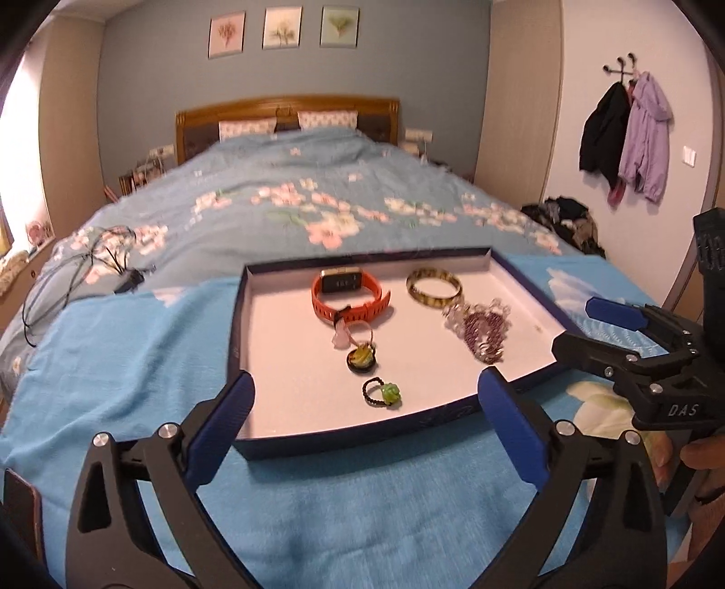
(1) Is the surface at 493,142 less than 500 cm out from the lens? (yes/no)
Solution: yes
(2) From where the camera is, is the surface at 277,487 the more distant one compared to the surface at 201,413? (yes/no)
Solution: yes
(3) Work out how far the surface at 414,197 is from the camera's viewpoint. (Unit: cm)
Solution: ~91.5 cm
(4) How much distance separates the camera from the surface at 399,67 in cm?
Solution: ~171.0 cm
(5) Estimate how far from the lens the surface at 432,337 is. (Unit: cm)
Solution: ~23.7 cm
